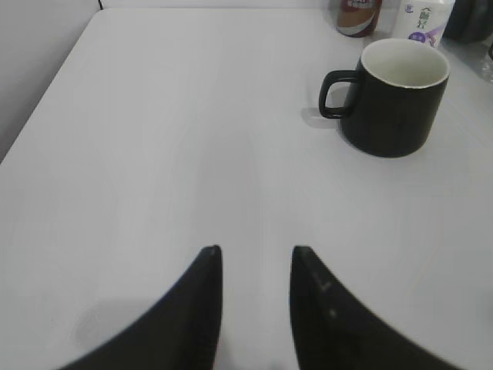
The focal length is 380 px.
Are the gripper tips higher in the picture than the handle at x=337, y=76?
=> No.
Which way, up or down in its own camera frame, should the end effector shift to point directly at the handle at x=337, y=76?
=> It has to go up to point at the handle at x=337, y=76.
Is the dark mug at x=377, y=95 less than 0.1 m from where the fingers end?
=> no
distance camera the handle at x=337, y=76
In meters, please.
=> 0.381 m, roughly.
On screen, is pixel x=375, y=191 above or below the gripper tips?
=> In the camera image, pixel x=375, y=191 is above the gripper tips.
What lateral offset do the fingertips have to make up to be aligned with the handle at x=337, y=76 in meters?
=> 0.087 m right, roughly.
